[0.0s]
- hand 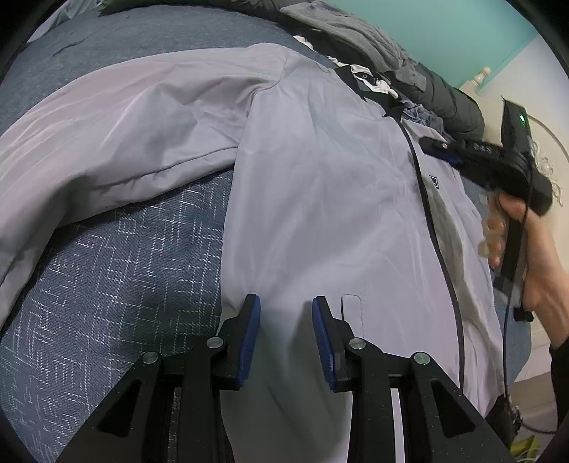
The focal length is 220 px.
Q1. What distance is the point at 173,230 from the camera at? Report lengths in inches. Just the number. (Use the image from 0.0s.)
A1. 4.3

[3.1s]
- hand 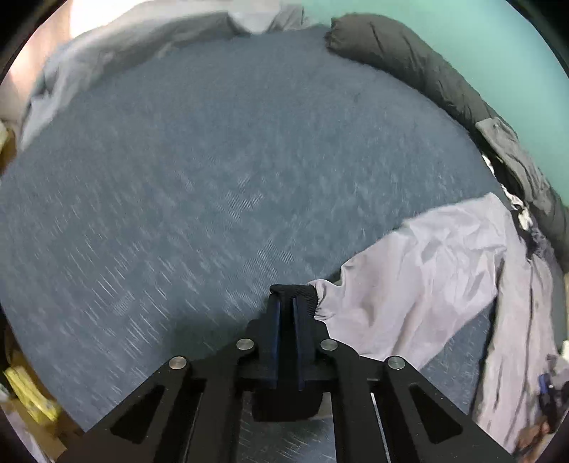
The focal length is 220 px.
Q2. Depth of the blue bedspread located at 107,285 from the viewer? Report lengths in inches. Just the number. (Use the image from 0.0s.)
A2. 3.2

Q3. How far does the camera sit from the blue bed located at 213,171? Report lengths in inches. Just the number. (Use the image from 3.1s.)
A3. 7.2

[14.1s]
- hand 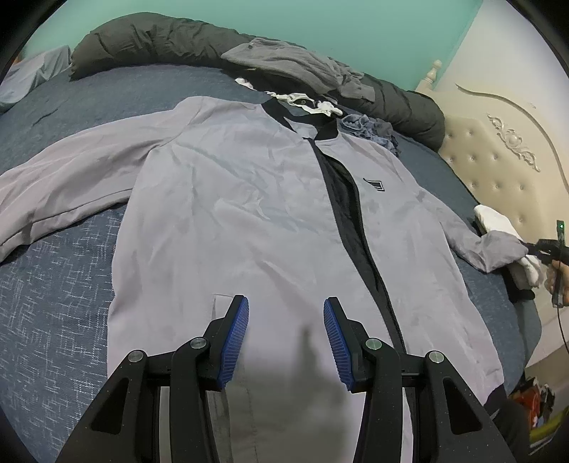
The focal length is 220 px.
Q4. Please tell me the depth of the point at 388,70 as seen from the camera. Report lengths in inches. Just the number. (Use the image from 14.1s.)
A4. 34.9

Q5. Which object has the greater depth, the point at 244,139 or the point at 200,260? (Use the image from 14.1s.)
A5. point at 244,139

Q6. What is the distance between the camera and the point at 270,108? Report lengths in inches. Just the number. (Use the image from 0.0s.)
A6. 5.8

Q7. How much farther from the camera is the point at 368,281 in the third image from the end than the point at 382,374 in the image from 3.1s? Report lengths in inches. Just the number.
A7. 3.5

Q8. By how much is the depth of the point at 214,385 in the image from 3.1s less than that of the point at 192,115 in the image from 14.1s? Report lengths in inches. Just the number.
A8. 8.6

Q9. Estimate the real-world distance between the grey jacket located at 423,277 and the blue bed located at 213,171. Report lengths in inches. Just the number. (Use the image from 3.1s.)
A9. 8.0

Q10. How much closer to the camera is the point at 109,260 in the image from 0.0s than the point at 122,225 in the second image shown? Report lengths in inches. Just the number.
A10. 2.0

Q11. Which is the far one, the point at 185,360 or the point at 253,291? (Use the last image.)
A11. point at 253,291

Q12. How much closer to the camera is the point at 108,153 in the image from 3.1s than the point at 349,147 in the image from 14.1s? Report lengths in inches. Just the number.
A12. 10.9

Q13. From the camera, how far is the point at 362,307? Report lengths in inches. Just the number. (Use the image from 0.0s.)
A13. 5.6

